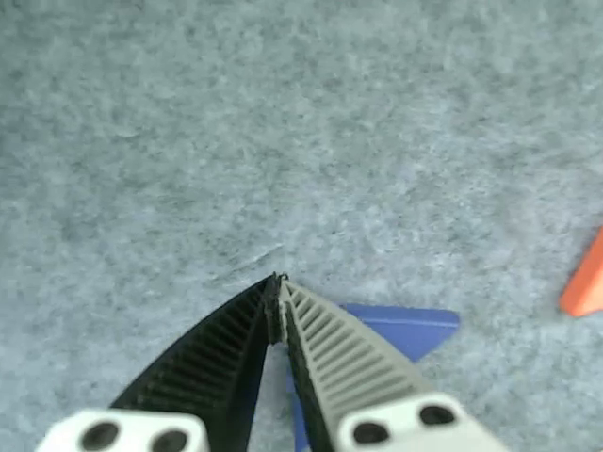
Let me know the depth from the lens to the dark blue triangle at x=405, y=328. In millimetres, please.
119mm

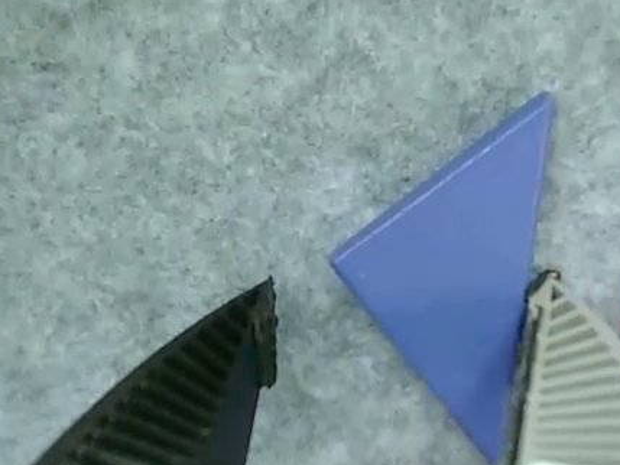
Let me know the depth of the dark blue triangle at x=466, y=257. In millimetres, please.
114mm

